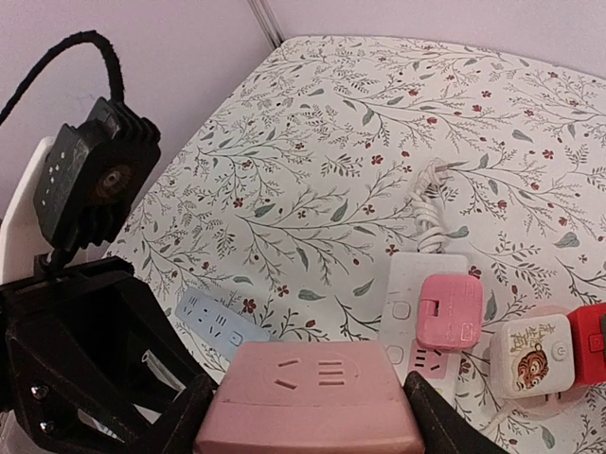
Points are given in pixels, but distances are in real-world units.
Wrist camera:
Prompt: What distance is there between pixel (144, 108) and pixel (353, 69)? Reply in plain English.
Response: Best guess: 41.3 cm.

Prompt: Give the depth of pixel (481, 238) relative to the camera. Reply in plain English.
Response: Close to 31.4 cm.

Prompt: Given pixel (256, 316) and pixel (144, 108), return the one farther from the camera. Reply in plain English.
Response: Pixel (144, 108) is more distant.

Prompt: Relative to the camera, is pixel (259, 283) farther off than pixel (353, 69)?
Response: no

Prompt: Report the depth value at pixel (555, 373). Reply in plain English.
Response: 15.8 cm from the camera.

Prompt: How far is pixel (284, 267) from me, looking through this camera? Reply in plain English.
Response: Looks like 38.5 cm.

